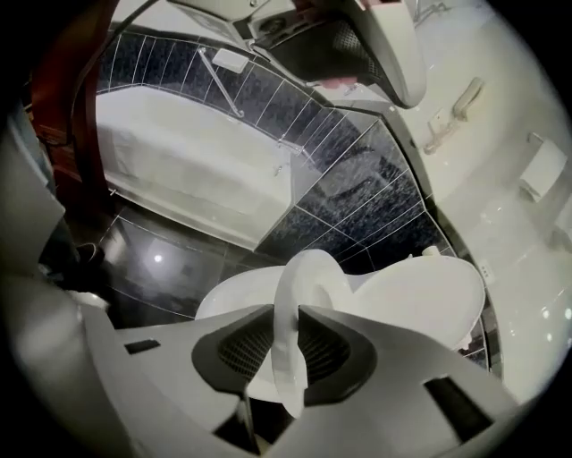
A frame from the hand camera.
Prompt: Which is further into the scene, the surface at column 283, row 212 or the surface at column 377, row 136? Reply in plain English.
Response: The surface at column 283, row 212 is more distant.

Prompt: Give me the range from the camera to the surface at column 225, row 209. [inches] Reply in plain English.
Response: Around 22.6 inches.

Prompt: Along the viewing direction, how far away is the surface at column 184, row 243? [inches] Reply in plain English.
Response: I'd say 22.8 inches.

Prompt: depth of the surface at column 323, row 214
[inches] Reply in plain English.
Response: It's roughly 22.3 inches from the lens.

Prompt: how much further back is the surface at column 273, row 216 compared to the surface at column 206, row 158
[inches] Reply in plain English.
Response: Estimated 7.5 inches.

